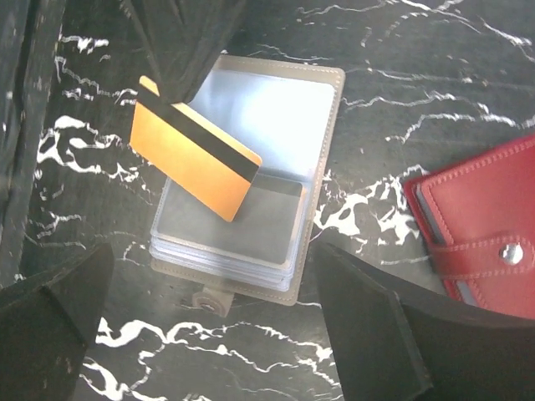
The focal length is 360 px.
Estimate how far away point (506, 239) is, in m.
0.192
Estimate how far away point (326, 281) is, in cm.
13.2
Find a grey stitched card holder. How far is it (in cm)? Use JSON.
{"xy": [263, 117], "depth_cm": 23.4}
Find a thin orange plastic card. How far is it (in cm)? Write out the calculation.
Pixel: (195, 159)
Edges: (135, 112), (246, 191)
Span in pixels = sqrt((246 - 135)**2 + (191 - 112)**2) = 136 px
Actual span ~ 8.1 cm
Depth = focal length * actual span / span in pixels = 360 * 8.1 / 136 = 21.4 cm
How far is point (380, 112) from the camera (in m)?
0.237
